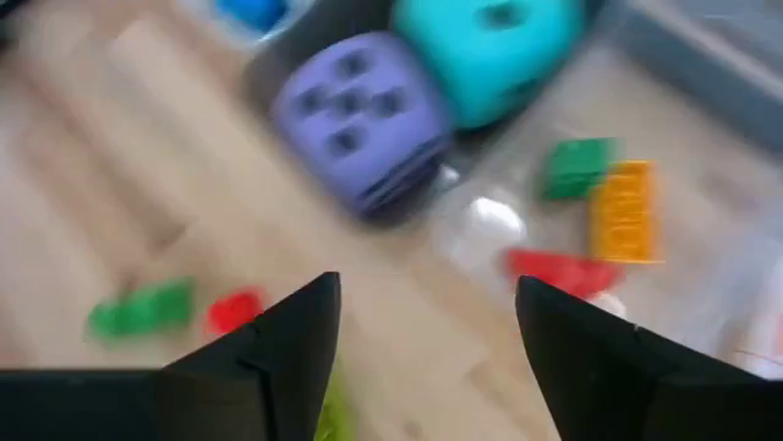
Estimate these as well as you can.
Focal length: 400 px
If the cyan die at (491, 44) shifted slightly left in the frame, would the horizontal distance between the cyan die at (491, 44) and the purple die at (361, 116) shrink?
yes
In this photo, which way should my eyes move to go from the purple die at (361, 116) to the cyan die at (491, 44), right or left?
right
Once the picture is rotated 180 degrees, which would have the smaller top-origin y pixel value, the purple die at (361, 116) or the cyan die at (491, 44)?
the purple die
